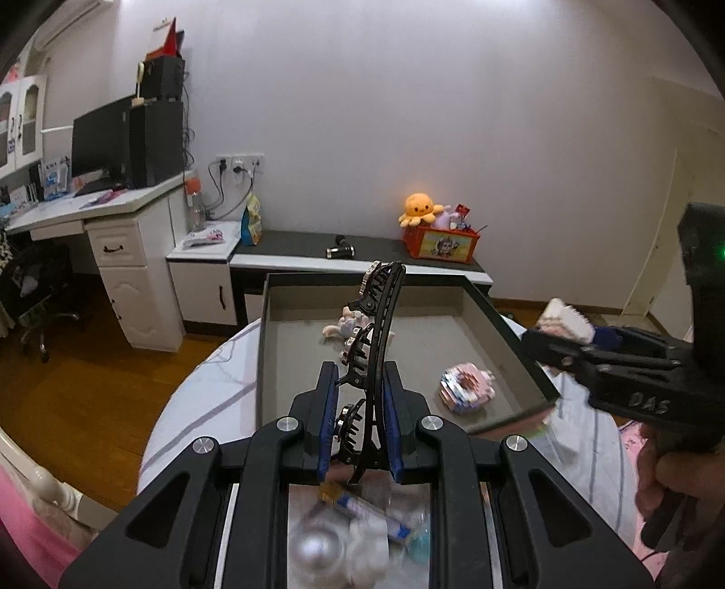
<question>Could you estimate how far pixel column 179, row 428 is from the camera?
(a) 0.10 m
(b) 0.20 m</question>
<answer>(b)</answer>
<question>Could you estimate how far pixel column 353, row 505 is from the camera?
(a) 0.47 m
(b) 0.10 m
(c) 0.28 m
(d) 0.16 m</question>
<answer>(d)</answer>
<question>Could you estimate how far pixel column 392, row 196 is from the camera?
(a) 0.35 m
(b) 0.68 m
(c) 1.32 m</question>
<answer>(c)</answer>
<question>Could you estimate how far pixel column 570, row 412 is from the camera?
(a) 0.56 m
(b) 0.26 m
(c) 0.12 m</question>
<answer>(b)</answer>
<question>Could you estimate how far pixel column 553, row 416 is from the camera?
(a) 0.14 m
(b) 0.24 m</question>
<answer>(b)</answer>
<question>Could you estimate how far pixel column 202, row 272 is from the camera?
(a) 1.05 m
(b) 0.60 m</question>
<answer>(a)</answer>
<question>Need depth of pixel column 220, row 185 from the camera.
(a) 1.18 m
(b) 2.59 m</question>
<answer>(a)</answer>
